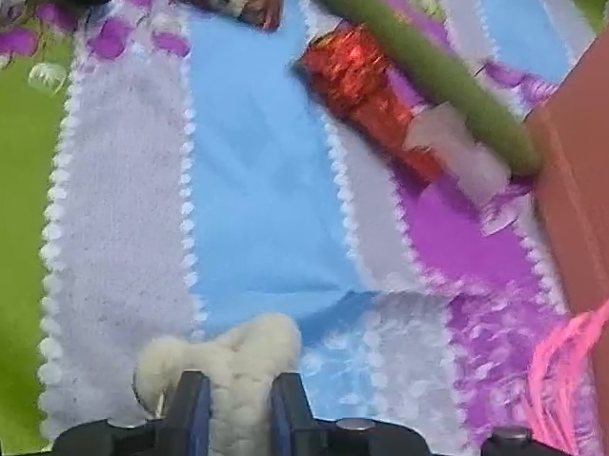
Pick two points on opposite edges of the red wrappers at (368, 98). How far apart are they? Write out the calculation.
Real span ≈ 10.3 cm
Endpoints: (320, 36), (432, 182)
Apparent span = sqrt((432 - 320)^2 + (182 - 36)^2) = 184 px
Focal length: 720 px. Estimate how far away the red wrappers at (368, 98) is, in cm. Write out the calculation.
Depth = focal length * real span / apparent span = 720 * 10.3 / 184 = 40.3 cm
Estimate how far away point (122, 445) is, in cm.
10.0
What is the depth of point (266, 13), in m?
0.41
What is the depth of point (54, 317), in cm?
24.2
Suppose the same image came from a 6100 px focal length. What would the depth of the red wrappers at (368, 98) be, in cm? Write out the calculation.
Depth = focal length * real span / apparent span = 6100 * 10.3 / 184 = 341.5 cm
